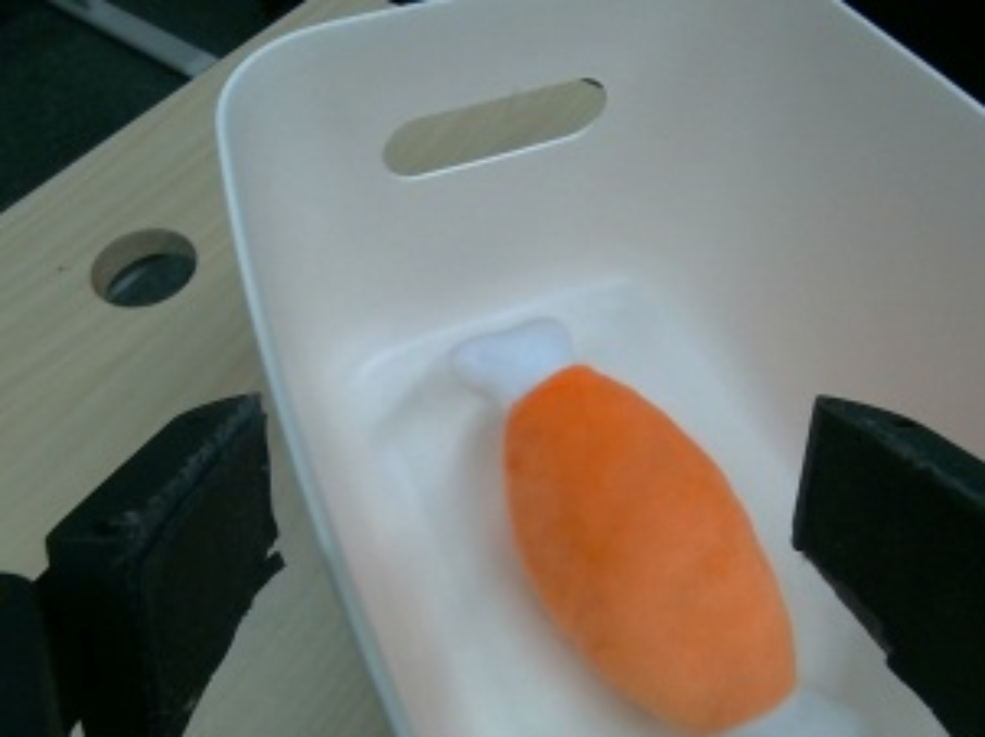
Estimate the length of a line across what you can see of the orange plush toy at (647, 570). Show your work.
Real size ≈ 6.7 cm
Opposite edges: (556, 622), (744, 516)
Size in the image = √((744 - 556)² + (622 - 516)²) = 216 px
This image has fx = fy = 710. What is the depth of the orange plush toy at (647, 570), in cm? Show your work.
Depth = focal length · real size / size in the image = 710 · 6.7 / 216 = 22.0 cm
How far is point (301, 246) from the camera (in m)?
0.239
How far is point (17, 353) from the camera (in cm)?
30.8
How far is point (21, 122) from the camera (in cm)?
131.7
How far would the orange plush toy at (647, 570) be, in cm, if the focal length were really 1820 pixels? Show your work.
Depth = focal length · real size / size in the image = 1820 · 6.7 / 216 = 56.5 cm
